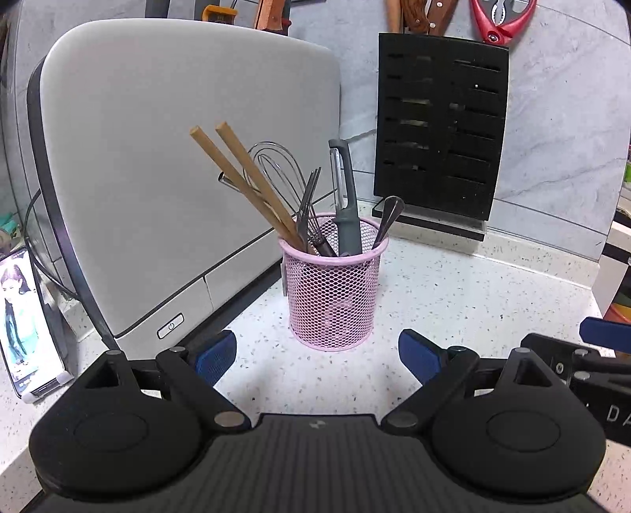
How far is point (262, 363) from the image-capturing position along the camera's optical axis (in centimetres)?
24.2

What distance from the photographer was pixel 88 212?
5.27 inches

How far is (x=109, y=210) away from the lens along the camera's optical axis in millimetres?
147

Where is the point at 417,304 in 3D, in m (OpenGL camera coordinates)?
(0.110, -0.044, -0.305)

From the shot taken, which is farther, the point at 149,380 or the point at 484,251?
the point at 484,251

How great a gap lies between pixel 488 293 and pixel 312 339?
0.739ft

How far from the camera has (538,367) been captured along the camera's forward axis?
0.231ft

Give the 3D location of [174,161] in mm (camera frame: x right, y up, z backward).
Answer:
(-100, 73, -182)

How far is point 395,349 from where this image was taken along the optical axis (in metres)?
0.253

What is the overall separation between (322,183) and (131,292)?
0.956 feet

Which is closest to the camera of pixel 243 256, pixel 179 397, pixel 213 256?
pixel 179 397

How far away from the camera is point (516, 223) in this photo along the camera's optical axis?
0.350 m

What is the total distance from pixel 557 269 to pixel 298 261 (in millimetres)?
388

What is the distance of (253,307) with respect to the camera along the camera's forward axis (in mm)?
305

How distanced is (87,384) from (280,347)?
20.4cm

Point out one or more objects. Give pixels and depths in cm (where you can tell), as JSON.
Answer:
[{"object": "pink mesh cup", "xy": [335, 296]}, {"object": "desk", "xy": [454, 300], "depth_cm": 30.7}]

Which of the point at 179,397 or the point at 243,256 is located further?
the point at 243,256

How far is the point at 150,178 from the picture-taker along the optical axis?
0.551 feet
